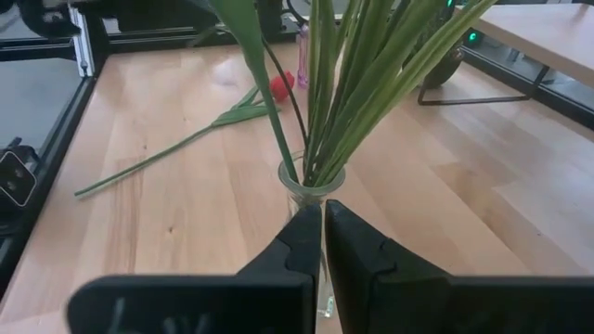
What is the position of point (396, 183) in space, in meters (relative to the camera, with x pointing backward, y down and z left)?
(-0.340, 0.021, -0.114)

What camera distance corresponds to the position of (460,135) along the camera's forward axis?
417 millimetres

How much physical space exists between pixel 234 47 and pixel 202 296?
2.219ft

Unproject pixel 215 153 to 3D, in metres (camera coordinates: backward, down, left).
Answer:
(-0.372, -0.013, 0.099)

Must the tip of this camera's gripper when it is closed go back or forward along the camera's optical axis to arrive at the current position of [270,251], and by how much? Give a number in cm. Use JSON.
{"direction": "back", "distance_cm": 4.2}

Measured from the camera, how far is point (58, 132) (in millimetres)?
393

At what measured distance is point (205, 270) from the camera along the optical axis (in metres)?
0.25

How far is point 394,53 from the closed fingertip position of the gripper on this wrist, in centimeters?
6.4

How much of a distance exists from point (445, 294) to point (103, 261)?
29.1 cm

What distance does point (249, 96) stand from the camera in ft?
1.55

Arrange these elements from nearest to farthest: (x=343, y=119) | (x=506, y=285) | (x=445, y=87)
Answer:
1. (x=506, y=285)
2. (x=343, y=119)
3. (x=445, y=87)

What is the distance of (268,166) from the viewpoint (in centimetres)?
35.7

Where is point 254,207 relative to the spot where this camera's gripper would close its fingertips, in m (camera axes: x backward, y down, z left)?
(-0.198, 0.025, 0.053)

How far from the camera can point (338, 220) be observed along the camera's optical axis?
88 millimetres

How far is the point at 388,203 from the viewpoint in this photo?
0.32 metres

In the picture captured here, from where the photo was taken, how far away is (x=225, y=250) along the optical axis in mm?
267

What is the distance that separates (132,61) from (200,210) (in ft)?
1.42

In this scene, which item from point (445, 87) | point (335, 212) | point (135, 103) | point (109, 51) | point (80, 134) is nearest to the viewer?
point (335, 212)

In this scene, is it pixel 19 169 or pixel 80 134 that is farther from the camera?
pixel 80 134

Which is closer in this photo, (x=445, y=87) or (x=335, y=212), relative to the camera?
(x=335, y=212)

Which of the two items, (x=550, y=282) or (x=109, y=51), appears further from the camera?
(x=109, y=51)

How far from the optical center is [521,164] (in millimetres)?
371

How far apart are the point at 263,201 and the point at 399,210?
141mm

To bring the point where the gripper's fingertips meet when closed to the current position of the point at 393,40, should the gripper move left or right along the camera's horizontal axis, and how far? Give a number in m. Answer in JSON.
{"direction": "right", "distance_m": 0.024}

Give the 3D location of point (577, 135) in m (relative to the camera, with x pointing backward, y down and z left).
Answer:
(-0.423, -0.040, -0.399)

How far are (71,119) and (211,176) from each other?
0.24 metres

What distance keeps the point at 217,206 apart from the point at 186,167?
0.253ft
